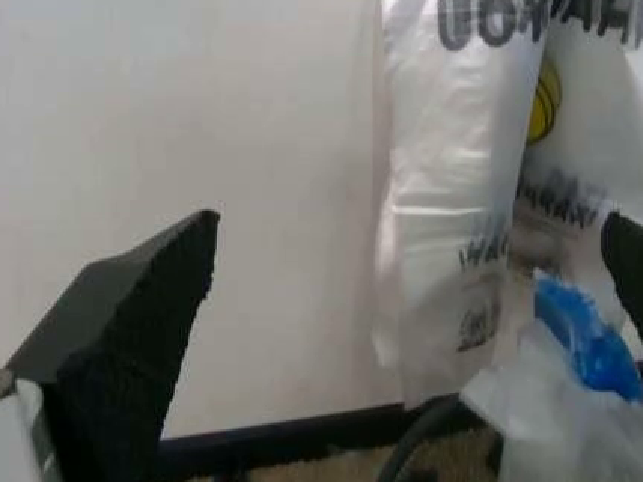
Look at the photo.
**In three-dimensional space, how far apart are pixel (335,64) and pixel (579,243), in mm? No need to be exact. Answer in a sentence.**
They're about 257 millimetres apart.

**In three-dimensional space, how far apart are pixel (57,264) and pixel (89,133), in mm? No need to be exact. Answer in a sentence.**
They're about 87 millimetres apart.

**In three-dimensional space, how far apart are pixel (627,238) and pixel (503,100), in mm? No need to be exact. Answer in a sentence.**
They're about 259 millimetres apart.

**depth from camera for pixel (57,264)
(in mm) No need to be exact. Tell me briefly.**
About 389 millimetres.

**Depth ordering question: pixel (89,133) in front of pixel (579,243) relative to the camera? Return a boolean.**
True

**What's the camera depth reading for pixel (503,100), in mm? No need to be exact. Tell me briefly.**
Approximately 347 millimetres.

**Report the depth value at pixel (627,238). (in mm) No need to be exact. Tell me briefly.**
Depth: 108 millimetres.

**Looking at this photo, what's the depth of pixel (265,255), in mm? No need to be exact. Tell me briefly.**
Close to 412 millimetres.

